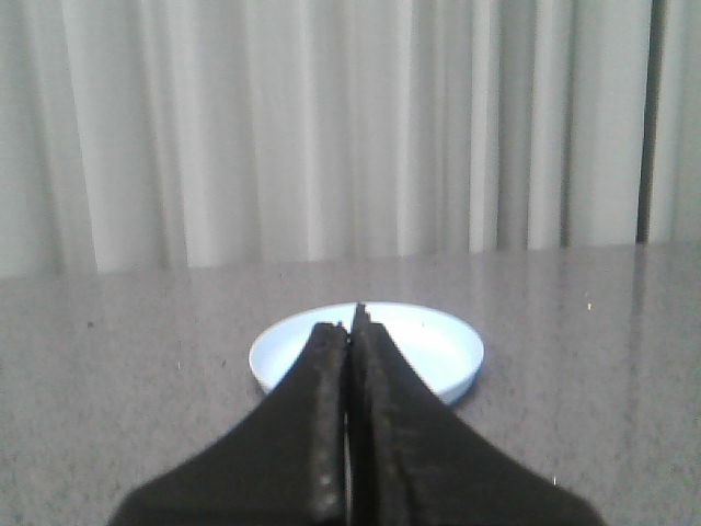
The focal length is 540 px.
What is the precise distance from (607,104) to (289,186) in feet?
1.51

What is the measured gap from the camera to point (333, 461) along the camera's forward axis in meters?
0.07

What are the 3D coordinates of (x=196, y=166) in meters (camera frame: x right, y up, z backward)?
(-0.207, 0.097, -0.721)

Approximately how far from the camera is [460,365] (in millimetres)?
424

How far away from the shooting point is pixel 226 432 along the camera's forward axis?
1.166 ft

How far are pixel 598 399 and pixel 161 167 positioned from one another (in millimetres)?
604

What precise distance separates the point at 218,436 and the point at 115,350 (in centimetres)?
19.5

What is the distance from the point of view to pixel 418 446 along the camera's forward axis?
7.2 cm

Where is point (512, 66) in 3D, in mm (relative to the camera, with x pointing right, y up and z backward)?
(224, 240, -753)

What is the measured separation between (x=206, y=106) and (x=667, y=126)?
2.098 ft

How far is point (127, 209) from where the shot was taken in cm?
73.9

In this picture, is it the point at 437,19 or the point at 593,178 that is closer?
the point at 437,19

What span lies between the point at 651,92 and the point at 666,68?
0.04 m

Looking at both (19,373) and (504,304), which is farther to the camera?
(504,304)

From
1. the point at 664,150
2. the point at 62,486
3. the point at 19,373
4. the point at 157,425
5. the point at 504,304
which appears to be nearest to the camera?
the point at 62,486

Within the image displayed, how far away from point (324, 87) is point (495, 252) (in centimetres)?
33.4

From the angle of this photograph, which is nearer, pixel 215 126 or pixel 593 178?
pixel 215 126

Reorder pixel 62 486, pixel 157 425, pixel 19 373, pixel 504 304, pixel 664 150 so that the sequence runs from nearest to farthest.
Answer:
1. pixel 62 486
2. pixel 157 425
3. pixel 19 373
4. pixel 504 304
5. pixel 664 150

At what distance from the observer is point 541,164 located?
771 millimetres

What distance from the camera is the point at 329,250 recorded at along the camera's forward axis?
2.516ft

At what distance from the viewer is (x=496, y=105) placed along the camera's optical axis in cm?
74.7

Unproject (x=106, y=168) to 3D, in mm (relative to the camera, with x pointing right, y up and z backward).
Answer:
(-325, 94, -719)

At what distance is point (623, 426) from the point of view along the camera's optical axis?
34.0cm
